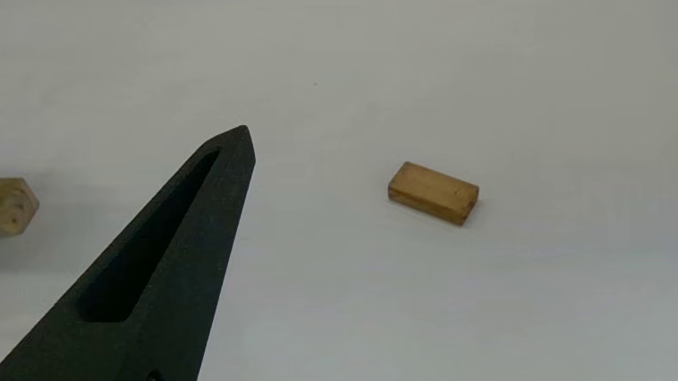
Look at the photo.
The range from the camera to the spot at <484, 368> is 0.342m.
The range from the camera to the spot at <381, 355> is 0.357m.
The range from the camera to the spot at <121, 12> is 0.726m.
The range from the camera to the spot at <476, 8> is 0.663m.
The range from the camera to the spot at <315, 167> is 0.486m.
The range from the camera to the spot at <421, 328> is 0.367m.
